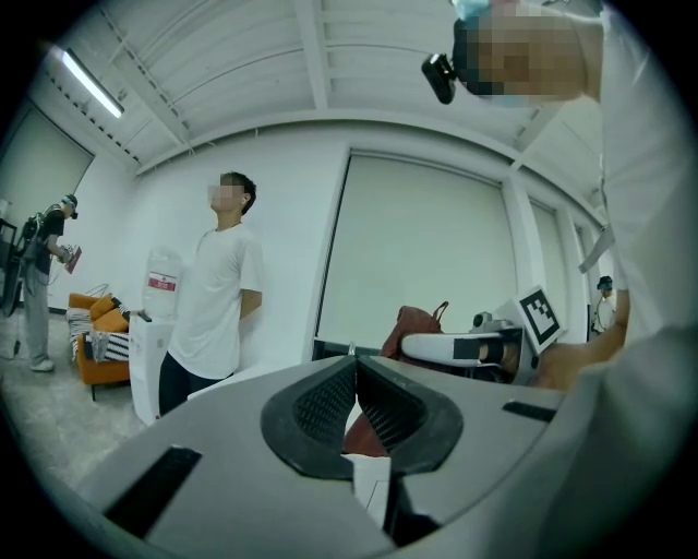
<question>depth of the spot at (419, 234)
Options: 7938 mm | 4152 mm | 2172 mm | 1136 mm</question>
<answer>1136 mm</answer>
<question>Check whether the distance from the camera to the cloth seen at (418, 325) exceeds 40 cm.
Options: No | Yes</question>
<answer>No</answer>
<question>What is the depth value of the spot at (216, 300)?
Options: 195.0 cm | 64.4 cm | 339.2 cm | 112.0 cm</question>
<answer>64.4 cm</answer>
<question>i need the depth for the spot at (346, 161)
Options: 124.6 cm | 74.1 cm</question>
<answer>124.6 cm</answer>
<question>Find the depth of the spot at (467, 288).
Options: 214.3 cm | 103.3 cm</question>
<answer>103.3 cm</answer>
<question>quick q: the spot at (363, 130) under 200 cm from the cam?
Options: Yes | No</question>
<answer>Yes</answer>
